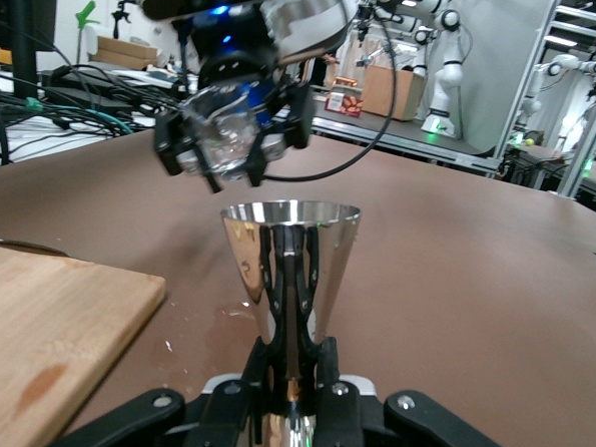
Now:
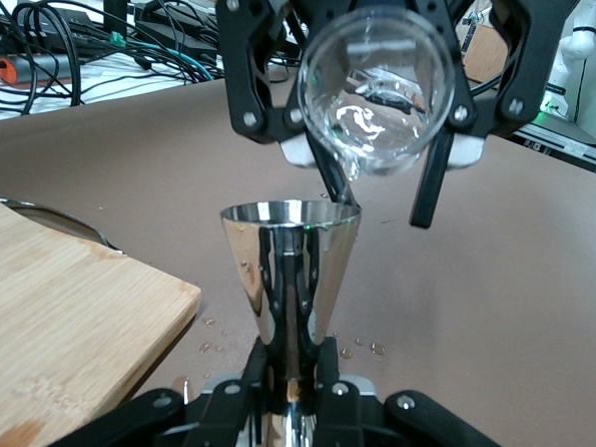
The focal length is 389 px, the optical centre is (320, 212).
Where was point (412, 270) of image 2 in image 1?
hidden
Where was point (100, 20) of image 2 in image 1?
[10, 89]
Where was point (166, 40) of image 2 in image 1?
[81, 102]
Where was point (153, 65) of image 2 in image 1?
[72, 125]
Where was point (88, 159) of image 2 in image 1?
[35, 204]
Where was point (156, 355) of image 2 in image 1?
[139, 324]
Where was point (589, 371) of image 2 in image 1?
[472, 301]
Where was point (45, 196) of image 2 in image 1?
[6, 235]
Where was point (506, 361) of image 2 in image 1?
[410, 303]
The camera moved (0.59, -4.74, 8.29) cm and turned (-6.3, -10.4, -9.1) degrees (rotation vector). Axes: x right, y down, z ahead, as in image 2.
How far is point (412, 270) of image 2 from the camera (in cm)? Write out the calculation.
Same point in image 1: hidden, so can't triangulate
Estimated depth ≈ 37.4 cm
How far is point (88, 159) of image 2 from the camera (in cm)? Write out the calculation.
Same point in image 1: (35, 204)
Lens distortion: small
With the camera's turn undone = (35, 204) rotated by (6.3, 10.4, 9.1) degrees = (136, 128)
Shift in x = 136 − 88 = 48 px
Pixels from centre = 136 − 320 = -184 px
Depth = (focal length × move right − pixels from centre × move ahead) / shift = (389 × 0.59 − (-184) × 8.29) / 48 = (229.51 − (-1525.36)) / 48 = 1754.87 / 48 = 36.6 cm
